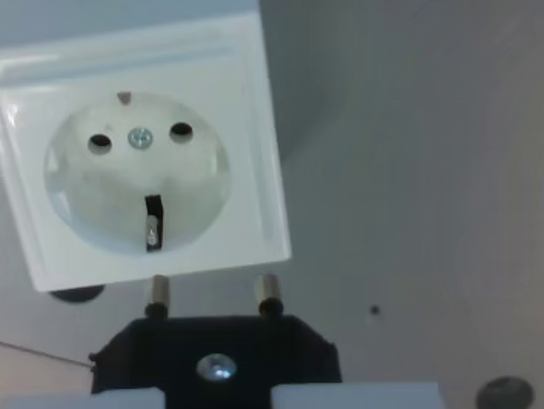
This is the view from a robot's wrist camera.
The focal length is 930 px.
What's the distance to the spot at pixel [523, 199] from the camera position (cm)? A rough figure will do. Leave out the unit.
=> 27
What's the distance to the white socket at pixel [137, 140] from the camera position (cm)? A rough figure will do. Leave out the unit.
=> 21
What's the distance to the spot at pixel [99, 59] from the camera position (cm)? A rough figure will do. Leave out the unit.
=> 19
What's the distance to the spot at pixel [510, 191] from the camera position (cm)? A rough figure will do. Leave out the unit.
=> 27
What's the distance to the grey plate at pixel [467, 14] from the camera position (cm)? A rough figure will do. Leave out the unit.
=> 24
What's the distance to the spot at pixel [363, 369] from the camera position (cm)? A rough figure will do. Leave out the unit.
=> 30
